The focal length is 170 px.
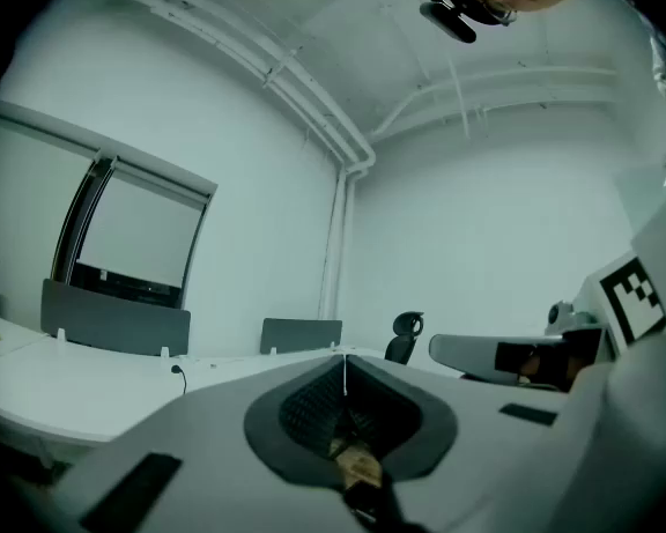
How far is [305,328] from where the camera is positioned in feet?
4.216

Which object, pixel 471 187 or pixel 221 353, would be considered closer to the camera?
pixel 221 353

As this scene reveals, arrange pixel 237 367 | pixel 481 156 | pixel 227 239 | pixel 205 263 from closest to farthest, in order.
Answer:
pixel 237 367, pixel 205 263, pixel 227 239, pixel 481 156

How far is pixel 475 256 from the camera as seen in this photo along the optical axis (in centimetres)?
117.9

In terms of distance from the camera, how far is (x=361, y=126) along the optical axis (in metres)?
1.913

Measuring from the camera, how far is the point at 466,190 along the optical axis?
132.3 cm

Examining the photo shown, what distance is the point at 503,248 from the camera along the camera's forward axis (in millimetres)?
1045

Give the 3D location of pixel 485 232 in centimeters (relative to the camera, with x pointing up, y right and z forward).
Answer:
(29.3, 127.4, 116.3)

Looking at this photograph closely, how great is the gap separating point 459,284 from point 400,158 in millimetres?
1624

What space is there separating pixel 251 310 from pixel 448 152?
243.3 cm

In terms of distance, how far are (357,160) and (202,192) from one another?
158.5cm

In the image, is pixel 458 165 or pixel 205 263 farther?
pixel 458 165

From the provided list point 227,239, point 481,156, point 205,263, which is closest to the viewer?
point 205,263

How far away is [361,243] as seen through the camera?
1879mm

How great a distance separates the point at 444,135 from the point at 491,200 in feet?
3.478

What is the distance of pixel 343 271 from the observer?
5.928 ft

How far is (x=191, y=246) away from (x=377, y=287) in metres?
1.547

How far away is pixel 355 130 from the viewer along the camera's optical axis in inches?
57.74

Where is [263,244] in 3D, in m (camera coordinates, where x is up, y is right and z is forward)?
(0.160, -0.507, 1.224)

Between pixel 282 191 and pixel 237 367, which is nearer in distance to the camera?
pixel 237 367

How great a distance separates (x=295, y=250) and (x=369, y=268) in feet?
2.496

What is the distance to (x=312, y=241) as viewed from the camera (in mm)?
1599

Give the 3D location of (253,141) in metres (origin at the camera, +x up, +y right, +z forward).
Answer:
(0.993, -0.639, 1.168)
